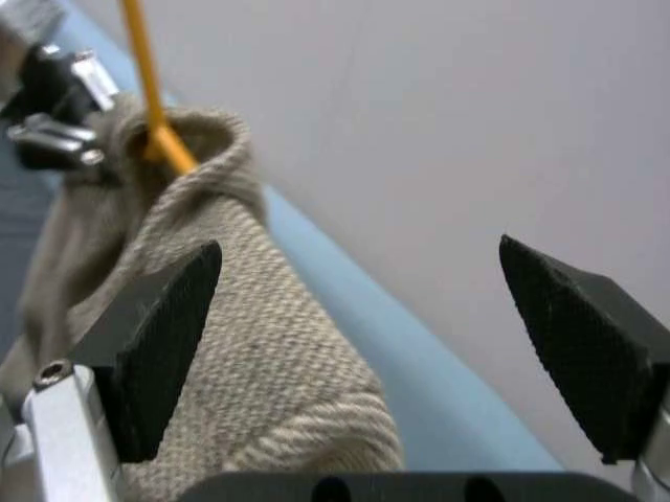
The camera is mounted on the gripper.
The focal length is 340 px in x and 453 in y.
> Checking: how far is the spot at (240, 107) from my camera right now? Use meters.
0.82 meters.
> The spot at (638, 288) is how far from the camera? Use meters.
0.50 meters.
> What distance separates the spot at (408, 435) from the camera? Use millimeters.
593 millimeters.
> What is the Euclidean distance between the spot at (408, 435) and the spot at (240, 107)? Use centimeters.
66 centimeters.
